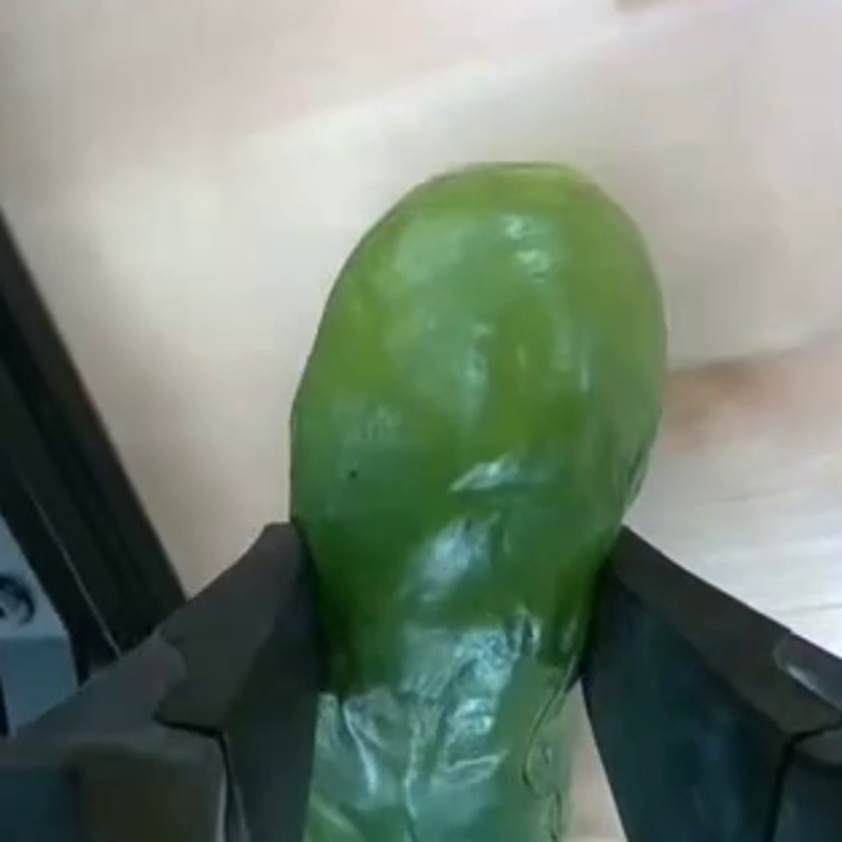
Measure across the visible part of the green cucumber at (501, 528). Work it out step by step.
Physical size ~ 3.3 cm
Endpoints: (302, 528), (617, 528)
Apparent size = 617 - 302 = 315 px
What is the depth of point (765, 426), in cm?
12.0
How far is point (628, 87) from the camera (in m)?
0.10
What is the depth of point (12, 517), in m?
0.13
